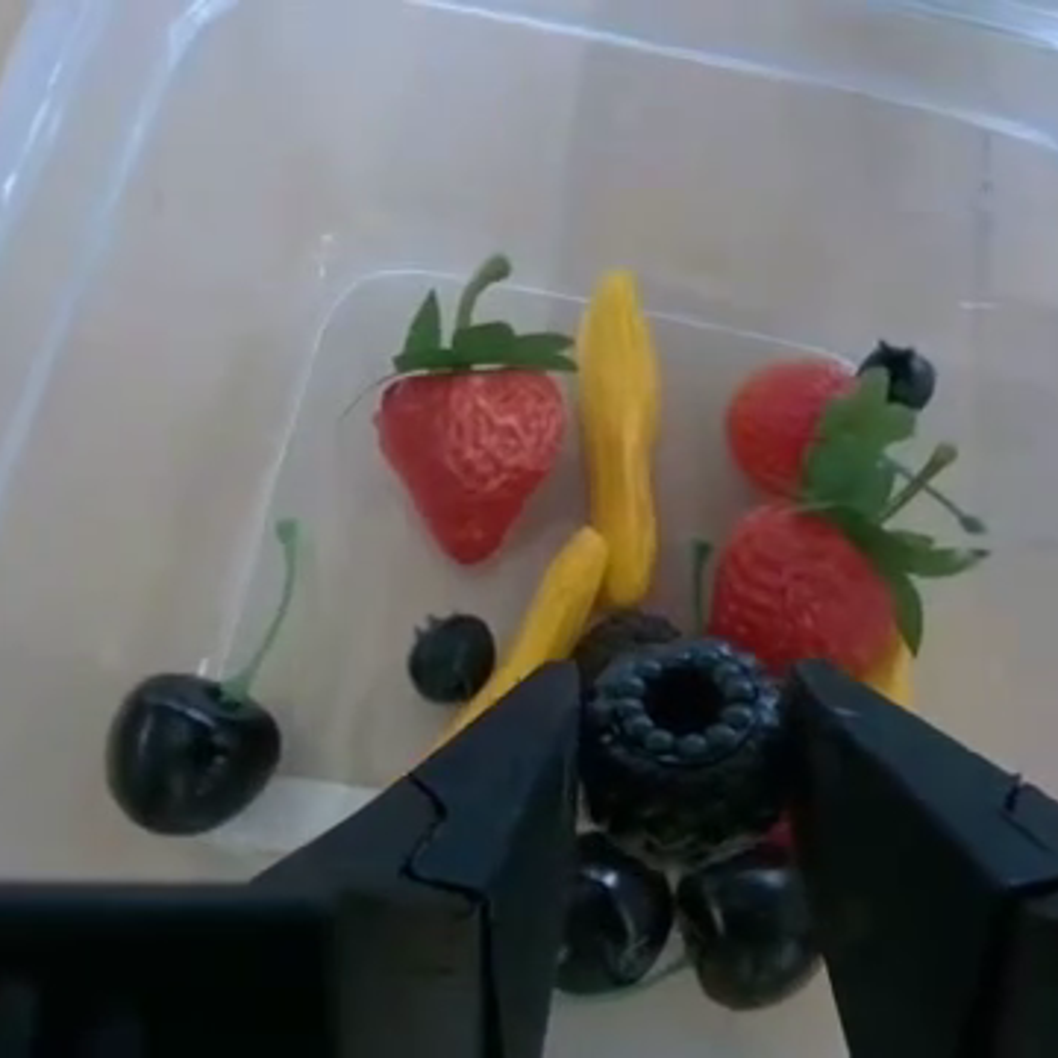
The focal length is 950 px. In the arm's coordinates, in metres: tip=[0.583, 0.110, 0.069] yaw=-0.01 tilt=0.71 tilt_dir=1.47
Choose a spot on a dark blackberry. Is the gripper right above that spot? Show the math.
Dark blackberry: pixel (686, 730)
Spot straight below the gripper: (687, 705)
Error right in the image ≈ -0.001 m
Error up in the image ≈ -0.004 m
Image right, in the arm's axes = (cos(yaw), sin(yaw)) = (cos(-0.01), sin(-0.01)) = (1.000, -0.010)
Image up, in the arm's axes = (-sin(yaw), cos(yaw)) = (0.010, 1.000)
Move = error right × image right + error up × image up = -0.001 × (1.000, -0.010) + (-0.004) × (0.010, 1.000) = (-0.001, -0.004) m
New position = tip + move = (0.583, 0.110) + (-0.001, -0.004) = (0.582, 0.106) m
Length of the move = √((-0.001)² + (-0.004)²) = 0.004 m
Lined up (within 0.02 m)? 0.004 < 0.02, so yes
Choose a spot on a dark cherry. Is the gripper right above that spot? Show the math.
Dark cherry: pixel (192, 747)
Spot straight below the gripper: (687, 705)
Error right in the image ≈ -0.069 m
Error up in the image ≈ 0.000 m
Image right, in the arm's axes = (cos(yaw), sin(yaw)) = (cos(-0.01), sin(-0.01)) = (1.000, -0.010)
Image up, in the arm's axes = (-sin(yaw), cos(yaw)) = (0.010, 1.000)
Move = error right × image right + error up × image up = -0.069 × (1.000, -0.010) + 0.000 × (0.010, 1.000) = (-0.069, 0.001) m
New position = tip + move = (0.583, 0.110) + (-0.069, 0.001) = (0.514, 0.111) m
Length of the move = √((-0.069)² + 0.001²) = 0.069 m
Lined up (within 0.02 m)? 0.069 ≥ 0.02, so no
